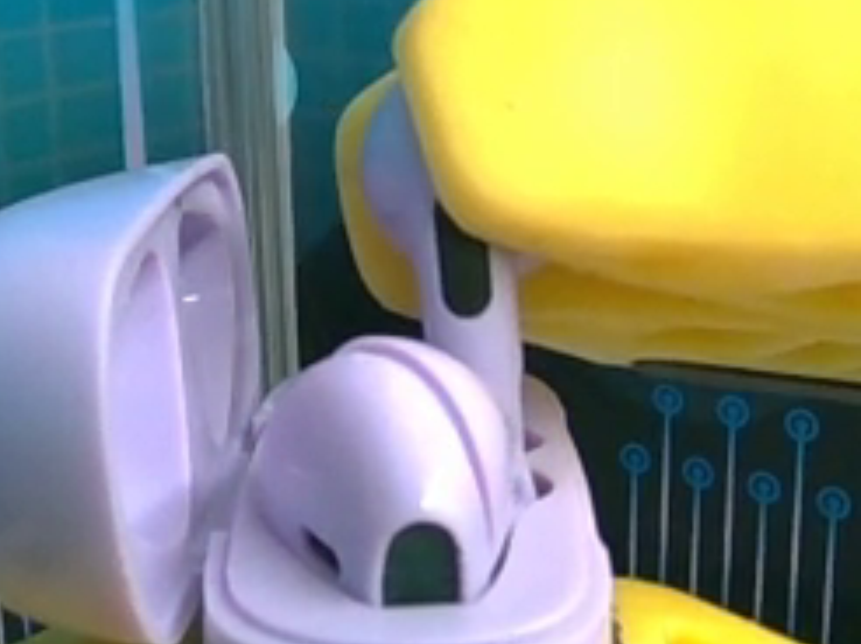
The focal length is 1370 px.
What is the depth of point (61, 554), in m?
0.062
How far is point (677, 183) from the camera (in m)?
0.078
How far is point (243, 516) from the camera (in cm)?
6.6
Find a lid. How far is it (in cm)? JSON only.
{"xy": [68, 369], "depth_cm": 6.1}
